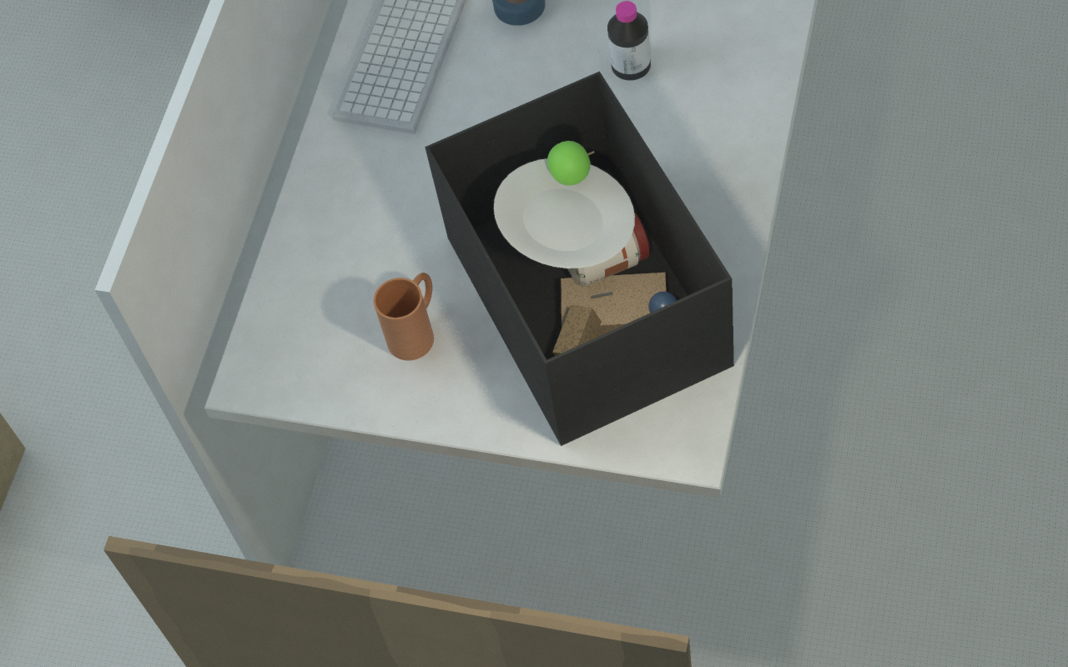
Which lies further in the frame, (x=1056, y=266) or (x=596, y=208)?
(x=1056, y=266)

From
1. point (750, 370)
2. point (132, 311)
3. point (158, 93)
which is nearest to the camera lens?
point (132, 311)

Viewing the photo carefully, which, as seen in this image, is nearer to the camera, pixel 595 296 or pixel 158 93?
pixel 595 296

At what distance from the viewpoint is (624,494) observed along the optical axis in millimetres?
3221

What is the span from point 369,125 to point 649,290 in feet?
1.77

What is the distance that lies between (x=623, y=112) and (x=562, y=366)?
1.254ft

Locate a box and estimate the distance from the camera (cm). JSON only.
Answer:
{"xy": [577, 328], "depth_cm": 250.7}

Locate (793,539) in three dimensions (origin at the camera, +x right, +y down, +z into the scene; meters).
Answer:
(0.430, 0.343, 3.147)

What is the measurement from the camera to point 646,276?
2.59m

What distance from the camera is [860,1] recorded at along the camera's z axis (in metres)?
3.72

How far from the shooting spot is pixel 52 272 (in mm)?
3582

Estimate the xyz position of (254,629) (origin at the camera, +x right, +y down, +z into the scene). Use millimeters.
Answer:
(-369, 391, 2503)

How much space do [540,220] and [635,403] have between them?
27.5 cm

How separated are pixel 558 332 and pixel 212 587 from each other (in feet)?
1.93

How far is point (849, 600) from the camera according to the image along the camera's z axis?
3.08m

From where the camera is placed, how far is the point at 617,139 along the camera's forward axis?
262.3 cm

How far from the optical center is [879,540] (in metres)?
3.13

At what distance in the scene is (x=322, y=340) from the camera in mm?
2649

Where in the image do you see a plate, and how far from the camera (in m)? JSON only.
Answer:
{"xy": [563, 216], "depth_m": 2.537}
